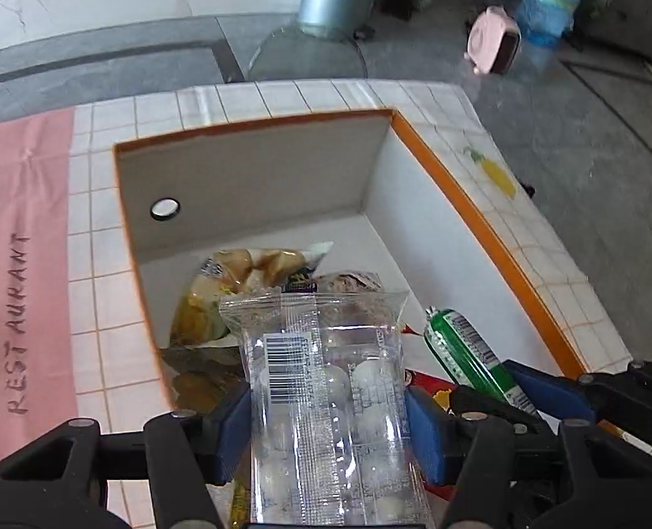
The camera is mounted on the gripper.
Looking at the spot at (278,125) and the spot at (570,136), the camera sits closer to the spot at (278,125).
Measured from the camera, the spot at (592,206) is 1.24m away.
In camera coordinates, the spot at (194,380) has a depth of 0.28m.
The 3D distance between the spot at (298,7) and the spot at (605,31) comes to 1.78m.
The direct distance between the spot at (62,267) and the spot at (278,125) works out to 0.20m.
